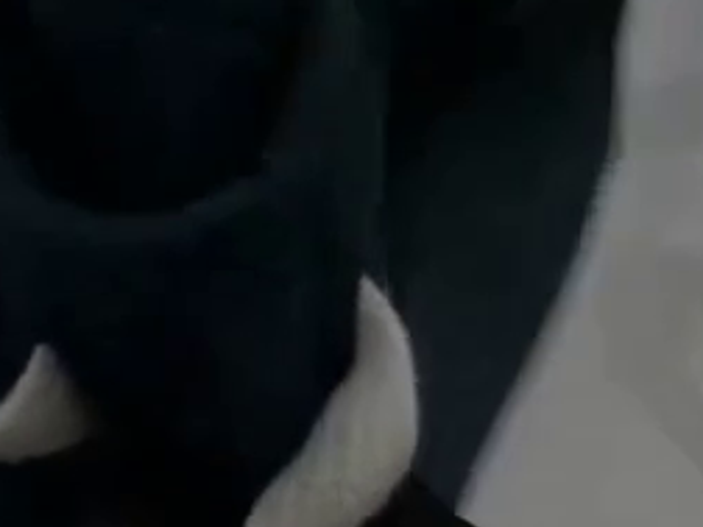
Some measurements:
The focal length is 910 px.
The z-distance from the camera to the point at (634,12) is 33 cm.
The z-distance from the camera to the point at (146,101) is 10 cm.
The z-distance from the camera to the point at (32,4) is 10 cm.
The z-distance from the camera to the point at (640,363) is 30 cm.
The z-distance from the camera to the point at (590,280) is 29 cm.
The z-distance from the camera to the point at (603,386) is 29 cm.
